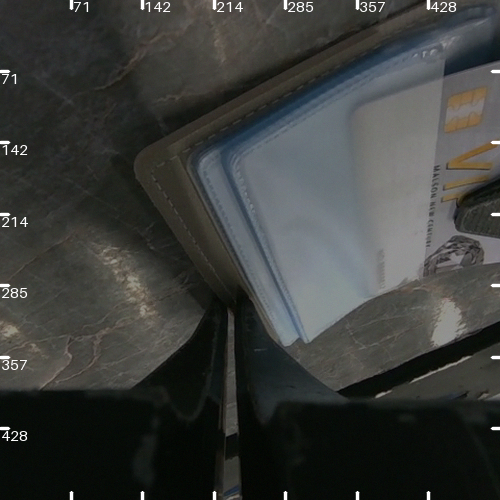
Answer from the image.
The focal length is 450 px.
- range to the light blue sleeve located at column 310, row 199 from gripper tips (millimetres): 53
